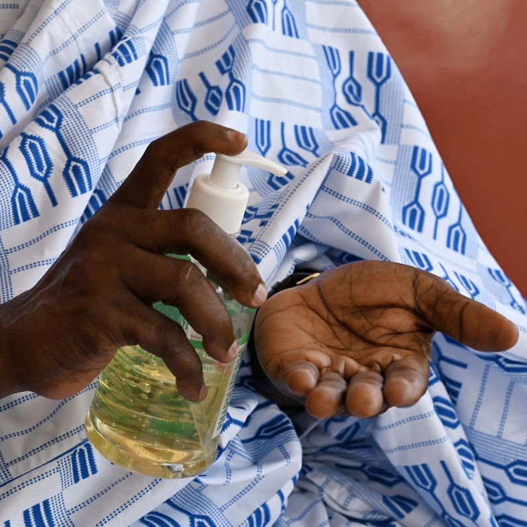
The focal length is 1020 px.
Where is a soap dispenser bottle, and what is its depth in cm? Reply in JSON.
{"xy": [147, 383], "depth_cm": 55.6}
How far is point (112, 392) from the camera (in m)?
0.564
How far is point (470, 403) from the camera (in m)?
0.764
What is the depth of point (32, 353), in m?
0.516
